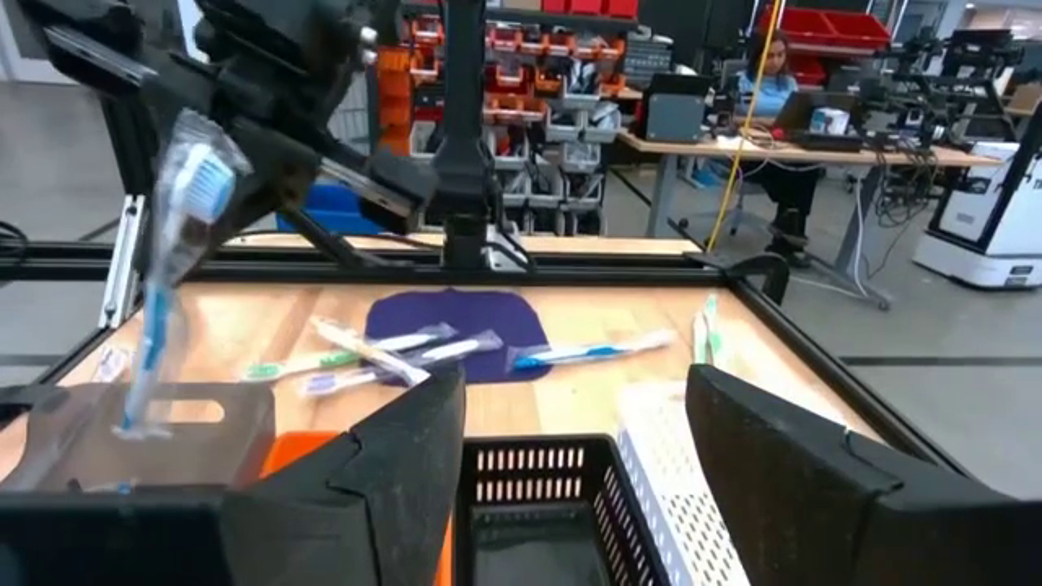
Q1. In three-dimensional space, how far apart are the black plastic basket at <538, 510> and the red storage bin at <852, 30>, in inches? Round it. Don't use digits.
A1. Two hundred three inches

